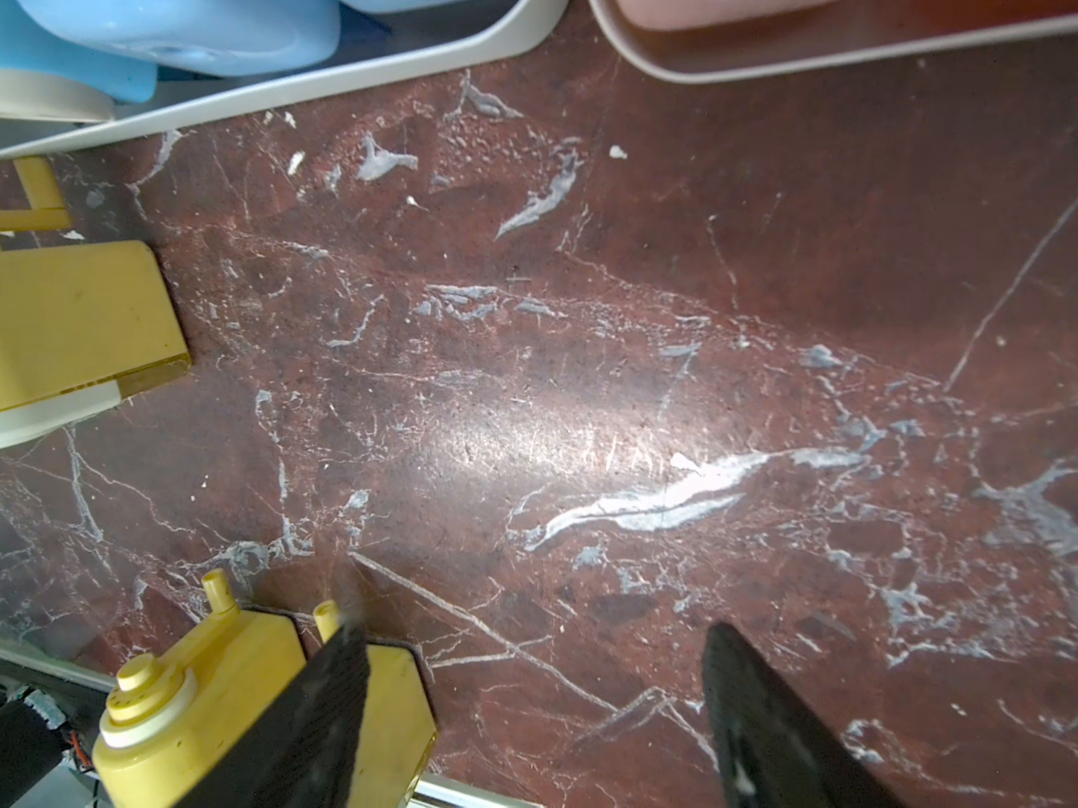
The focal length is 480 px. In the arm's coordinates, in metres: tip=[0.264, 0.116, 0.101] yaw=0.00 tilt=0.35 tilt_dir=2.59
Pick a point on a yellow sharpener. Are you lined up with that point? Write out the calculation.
Yellow sharpener: at (10, 344)
Where the gripper would land: (608, 448)
Offset right in the image: about -0.207 m
Offset up in the image: about 0.036 m
Image right, in the arm's axes = (cos(yaw), sin(yaw)) = (cos(0.00), sin(0.00)) = (1.000, 0.000)
Image up, in the arm's axes = (-sin(yaw), cos(yaw)) = (0.000, 1.000)
Move = offset right * image right + offset up * image up = -0.207 * (1.000, 0.000) + 0.036 * (0.000, 1.000) = (-0.207, 0.036) m
Goal = tip + move = (0.264, 0.116) + (-0.207, 0.036) = (0.057, 0.152) m
Distance to move = sqrt((-0.207)^2 + 0.036^2) = 0.210 m
Lined up (within 0.02 m)? 0.210 >= 0.02, so no
